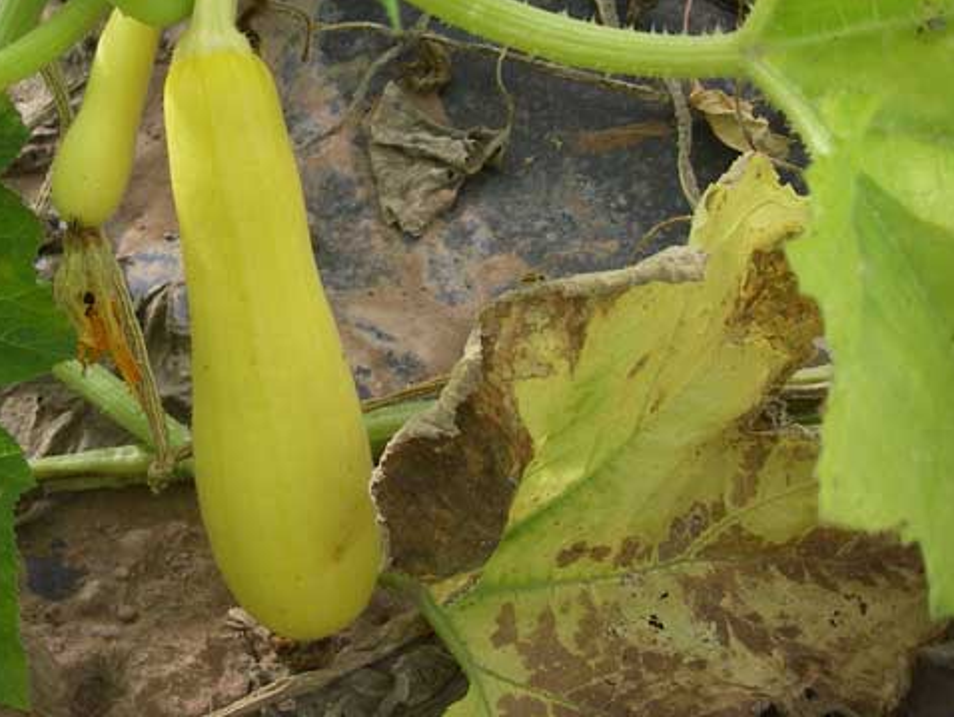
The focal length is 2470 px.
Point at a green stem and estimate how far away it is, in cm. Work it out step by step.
Location: (140, 460)
Opposite edges: (32, 476), (432, 404)
Size in pixels = sqrt((432 - 32)^2 + (476 - 404)^2) = 406 px
Physical size: about 13.9 cm
Depth = focal length * physical size / size in pixels = 2470 * 13.9 / 406 = 84.6 cm
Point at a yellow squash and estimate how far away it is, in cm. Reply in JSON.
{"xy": [266, 342], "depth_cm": 73.0}
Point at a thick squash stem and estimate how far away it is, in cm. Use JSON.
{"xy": [216, 12], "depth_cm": 74.2}
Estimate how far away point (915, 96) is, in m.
0.68
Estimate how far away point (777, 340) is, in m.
0.72
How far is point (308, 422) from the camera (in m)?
0.73
